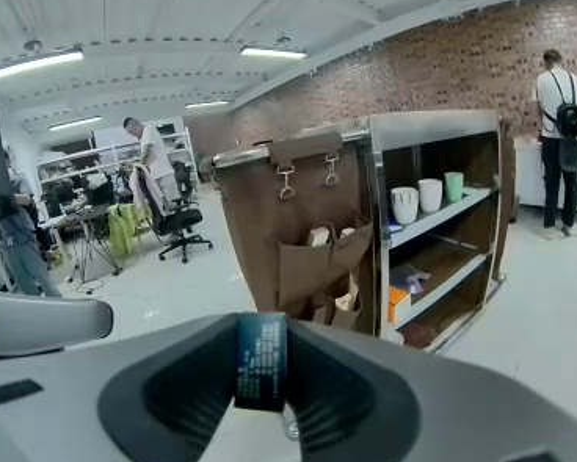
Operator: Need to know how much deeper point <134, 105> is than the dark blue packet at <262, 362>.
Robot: 12 ft
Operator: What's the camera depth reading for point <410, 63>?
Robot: 8 ft
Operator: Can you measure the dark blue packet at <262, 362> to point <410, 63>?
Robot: 12 ft
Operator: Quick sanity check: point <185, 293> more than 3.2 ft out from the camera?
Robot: yes
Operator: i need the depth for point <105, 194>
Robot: 10 ft
